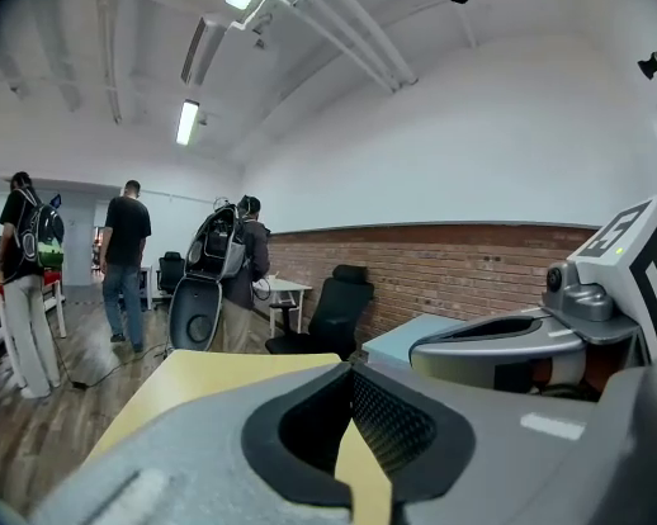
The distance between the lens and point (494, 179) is 0.894 metres.
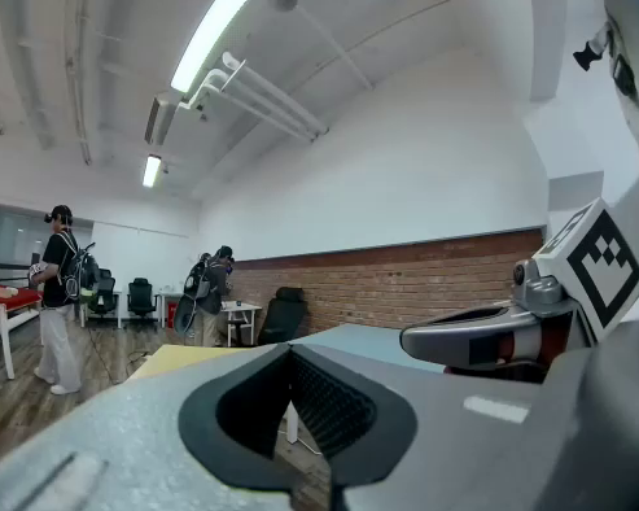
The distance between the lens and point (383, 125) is 1.581 metres.
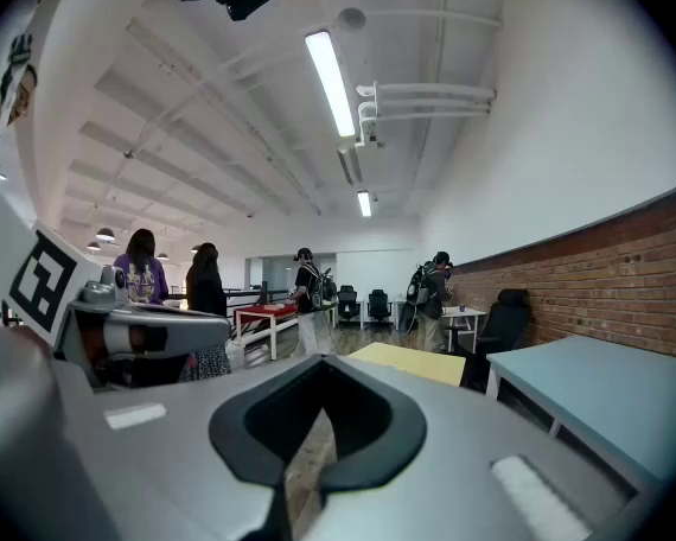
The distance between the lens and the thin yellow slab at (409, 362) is 0.879 metres.
